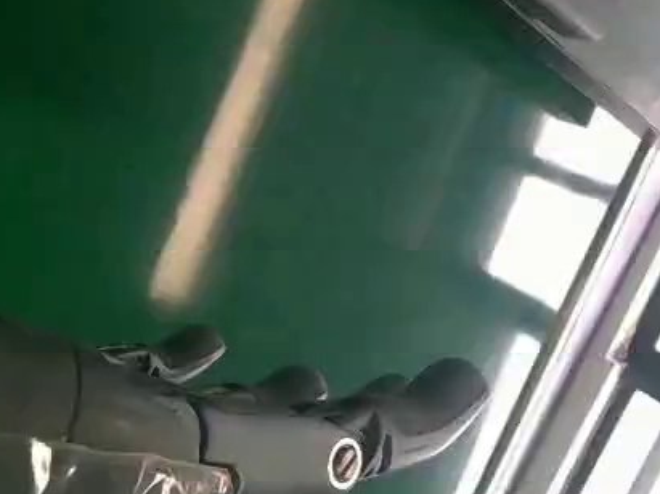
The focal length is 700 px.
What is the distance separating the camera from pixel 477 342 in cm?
53.4

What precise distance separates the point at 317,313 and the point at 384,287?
5.4 cm

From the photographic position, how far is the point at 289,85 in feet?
0.98

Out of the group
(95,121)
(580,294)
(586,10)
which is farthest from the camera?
(580,294)

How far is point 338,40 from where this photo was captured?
307mm

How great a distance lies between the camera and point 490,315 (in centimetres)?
52.9

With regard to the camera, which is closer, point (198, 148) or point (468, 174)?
point (198, 148)

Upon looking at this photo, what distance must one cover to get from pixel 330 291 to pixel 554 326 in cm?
32.4

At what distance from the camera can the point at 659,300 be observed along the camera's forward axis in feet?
6.49

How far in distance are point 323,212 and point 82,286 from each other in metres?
0.13

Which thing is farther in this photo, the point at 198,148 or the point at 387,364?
the point at 387,364

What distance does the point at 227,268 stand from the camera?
1.057ft

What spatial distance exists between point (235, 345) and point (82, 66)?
16.5 cm

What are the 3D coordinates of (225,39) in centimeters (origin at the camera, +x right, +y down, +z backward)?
(-4.1, -8.2, -26.7)

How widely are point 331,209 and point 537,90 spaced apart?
0.565ft

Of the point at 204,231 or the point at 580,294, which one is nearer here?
the point at 204,231

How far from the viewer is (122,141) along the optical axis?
0.26 metres

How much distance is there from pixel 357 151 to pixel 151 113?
0.393 ft

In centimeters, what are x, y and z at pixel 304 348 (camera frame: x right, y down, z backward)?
(-1.5, 5.6, -38.9)

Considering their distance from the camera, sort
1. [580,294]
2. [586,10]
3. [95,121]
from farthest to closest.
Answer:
[580,294] > [586,10] > [95,121]

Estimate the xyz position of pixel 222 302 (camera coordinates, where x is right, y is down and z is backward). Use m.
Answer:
(-0.051, 0.026, -0.329)

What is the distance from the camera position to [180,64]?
0.26 metres

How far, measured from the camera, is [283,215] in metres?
0.33
